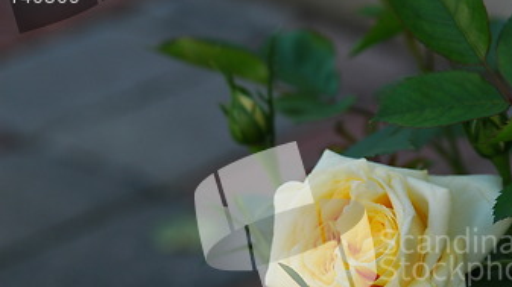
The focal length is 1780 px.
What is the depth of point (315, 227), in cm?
57.9
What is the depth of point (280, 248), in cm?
57.8
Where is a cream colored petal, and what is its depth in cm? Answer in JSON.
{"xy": [360, 164], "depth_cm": 57.6}
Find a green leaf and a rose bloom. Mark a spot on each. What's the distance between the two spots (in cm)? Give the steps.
Green leaf: at (439, 99), depth ≈ 60.0 cm
Rose bloom: at (374, 257), depth ≈ 56.4 cm
Gap across the image ≈ 5.7 cm
Depth gap = 60.0 − 56.4 = 3.6 cm
Total distance = √(gap across the image² + depth gap²) = √(5.7² + 3.6²) = 6.7 cm
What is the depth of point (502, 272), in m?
0.632
